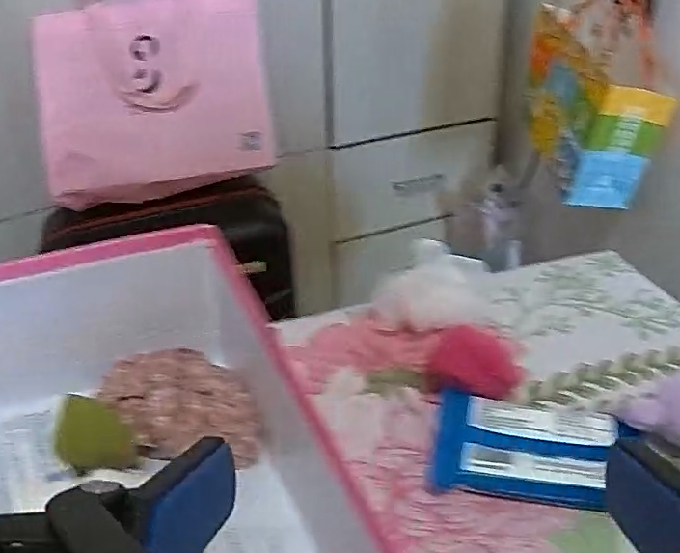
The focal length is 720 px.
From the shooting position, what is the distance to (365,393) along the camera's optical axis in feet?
1.565

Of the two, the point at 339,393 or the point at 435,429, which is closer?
the point at 435,429

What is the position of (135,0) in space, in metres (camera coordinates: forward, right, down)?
(0.950, -0.299, -0.392)

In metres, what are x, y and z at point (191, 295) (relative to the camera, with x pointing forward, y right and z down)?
(0.463, -0.097, 0.012)

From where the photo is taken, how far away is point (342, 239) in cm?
132.1

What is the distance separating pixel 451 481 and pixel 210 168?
2.169 ft

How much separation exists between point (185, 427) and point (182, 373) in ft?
0.125

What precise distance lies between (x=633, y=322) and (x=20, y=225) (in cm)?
89.1

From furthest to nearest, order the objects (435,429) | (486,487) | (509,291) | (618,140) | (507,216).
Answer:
(507,216)
(618,140)
(509,291)
(435,429)
(486,487)

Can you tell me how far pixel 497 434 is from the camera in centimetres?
41.5

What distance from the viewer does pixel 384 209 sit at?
4.345 feet

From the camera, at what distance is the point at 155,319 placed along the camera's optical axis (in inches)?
18.15

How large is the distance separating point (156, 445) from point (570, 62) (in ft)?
2.594

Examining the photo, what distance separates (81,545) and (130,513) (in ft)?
0.078

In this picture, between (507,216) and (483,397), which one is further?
(507,216)

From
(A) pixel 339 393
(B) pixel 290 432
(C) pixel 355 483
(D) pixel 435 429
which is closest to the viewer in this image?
(C) pixel 355 483

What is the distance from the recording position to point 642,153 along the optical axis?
903 millimetres

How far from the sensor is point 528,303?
56.7 cm

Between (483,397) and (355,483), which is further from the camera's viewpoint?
(483,397)

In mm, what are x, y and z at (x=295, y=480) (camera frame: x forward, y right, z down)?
(369, -25, 107)

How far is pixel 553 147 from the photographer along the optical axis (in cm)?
100.6

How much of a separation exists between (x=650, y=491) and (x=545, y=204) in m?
1.193

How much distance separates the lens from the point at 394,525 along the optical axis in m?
0.382
